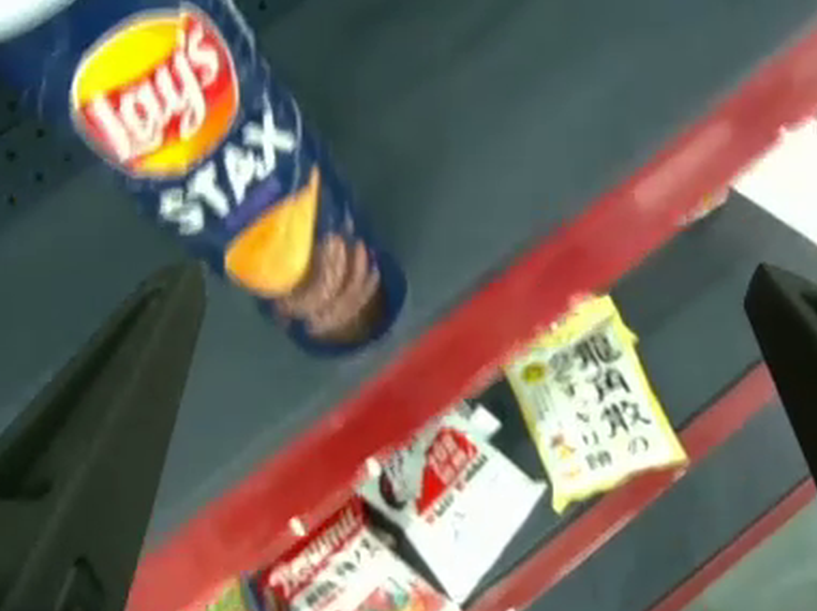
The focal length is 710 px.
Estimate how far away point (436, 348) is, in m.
0.332
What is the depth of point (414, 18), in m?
0.459
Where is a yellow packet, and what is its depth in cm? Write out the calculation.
Location: (597, 423)
Opposite edges: (526, 423), (646, 377)
Apparent span = √((646 − 526)² + (423 − 377)²) = 129 px
True span ≈ 12.7 cm
Depth = focal length × true span / apparent span = 710 × 12.7 / 129 = 69.9 cm
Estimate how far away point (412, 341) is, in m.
0.329
